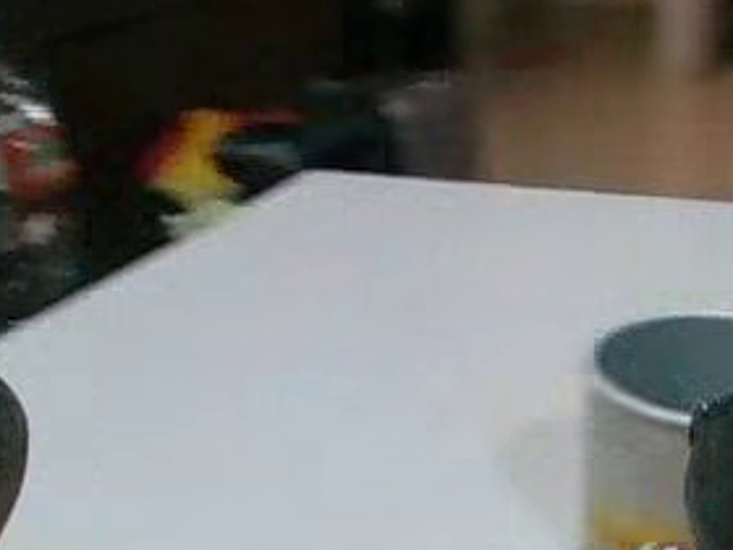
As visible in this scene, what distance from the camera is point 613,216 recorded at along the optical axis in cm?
81.6

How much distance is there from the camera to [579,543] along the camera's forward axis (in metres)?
0.389

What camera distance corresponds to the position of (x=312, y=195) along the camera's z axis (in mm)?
887

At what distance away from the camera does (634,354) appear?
37.6 cm

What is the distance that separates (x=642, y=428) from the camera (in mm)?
321

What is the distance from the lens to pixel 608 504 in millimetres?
346
